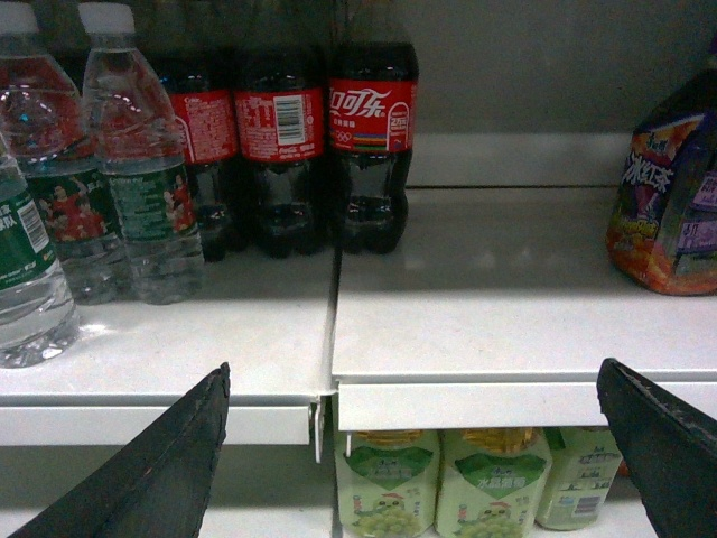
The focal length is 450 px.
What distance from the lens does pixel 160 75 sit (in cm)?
35.4

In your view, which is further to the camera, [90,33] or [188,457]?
[90,33]

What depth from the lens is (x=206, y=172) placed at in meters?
0.396

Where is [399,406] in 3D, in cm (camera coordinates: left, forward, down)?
(-2.1, 29.5, 8.6)

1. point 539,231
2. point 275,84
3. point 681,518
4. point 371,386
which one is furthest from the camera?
point 539,231

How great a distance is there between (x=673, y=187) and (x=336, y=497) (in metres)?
0.443

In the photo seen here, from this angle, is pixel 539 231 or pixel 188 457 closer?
pixel 188 457

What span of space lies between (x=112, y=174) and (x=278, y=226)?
0.150 meters

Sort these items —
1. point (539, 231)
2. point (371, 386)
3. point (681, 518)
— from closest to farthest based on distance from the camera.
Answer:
1. point (681, 518)
2. point (371, 386)
3. point (539, 231)

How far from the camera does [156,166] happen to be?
1.074ft

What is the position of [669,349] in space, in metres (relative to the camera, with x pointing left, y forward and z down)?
(-0.217, 0.319, 0.052)

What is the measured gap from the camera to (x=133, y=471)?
69 millimetres

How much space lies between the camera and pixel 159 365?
31.7cm

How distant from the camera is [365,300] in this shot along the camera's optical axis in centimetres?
37.4

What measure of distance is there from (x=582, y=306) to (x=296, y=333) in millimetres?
234

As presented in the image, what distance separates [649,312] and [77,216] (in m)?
0.455

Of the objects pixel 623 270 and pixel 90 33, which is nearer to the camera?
pixel 90 33

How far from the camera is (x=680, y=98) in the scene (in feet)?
1.144

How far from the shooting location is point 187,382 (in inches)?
11.94

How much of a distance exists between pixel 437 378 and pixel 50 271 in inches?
10.82

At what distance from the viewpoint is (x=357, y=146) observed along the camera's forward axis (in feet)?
1.267

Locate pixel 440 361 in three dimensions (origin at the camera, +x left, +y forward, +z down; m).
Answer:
(-0.050, 0.305, 0.058)

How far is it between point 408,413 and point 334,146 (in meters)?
0.238
